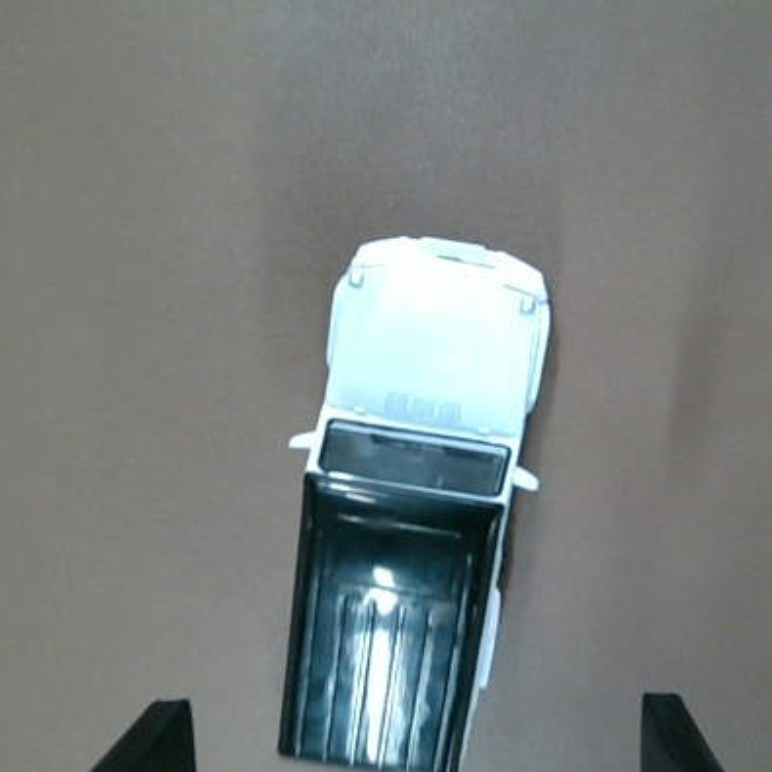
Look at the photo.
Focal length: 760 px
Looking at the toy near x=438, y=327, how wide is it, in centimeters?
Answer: About 4.4 cm, judging by the image.
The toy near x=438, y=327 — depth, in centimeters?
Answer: Roughly 17.3 cm from the viewpoint.
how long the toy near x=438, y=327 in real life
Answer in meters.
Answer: I'd say 0.124 m.
